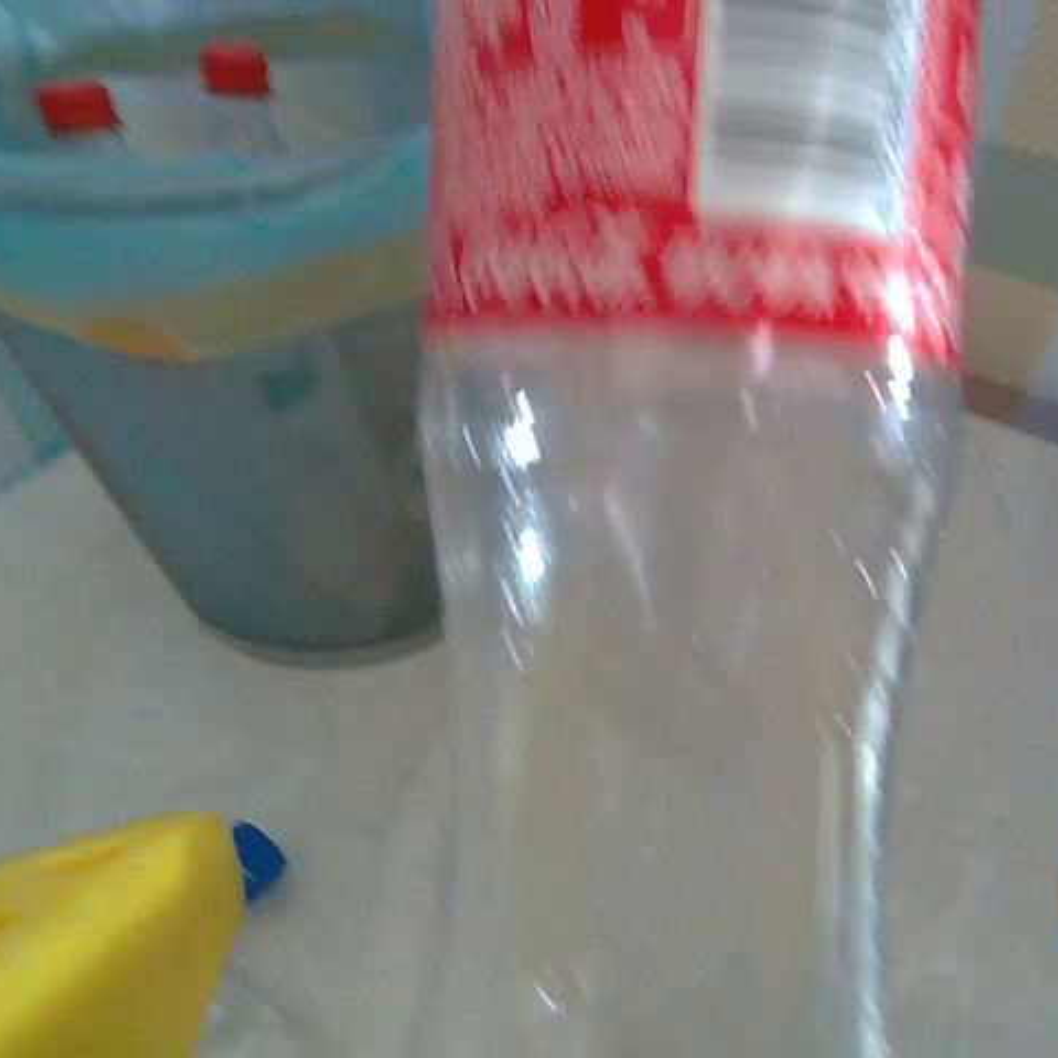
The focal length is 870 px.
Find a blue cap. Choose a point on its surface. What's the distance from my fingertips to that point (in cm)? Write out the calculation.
Where the fingertips would meet: at (651, 859), depth ≈ 9.3 cm
Blue cap: at (263, 860), depth ≈ 36.2 cm
Ahead = object depth - fingertip depth = 36.2 - 9.3 = 26.9 cm
Right of the fingertips ≈ -16.1 cm
Down from the fingertips ≈ 10.3 cm
Total distance = sqrt(ahead^2 + right^2 + down^2) = sqrt(26.9^2 + (-16.1)^2 + 10.3^2) = 33.0 cm
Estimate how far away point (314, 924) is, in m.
0.380
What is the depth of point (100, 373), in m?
0.314
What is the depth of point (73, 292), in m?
0.258
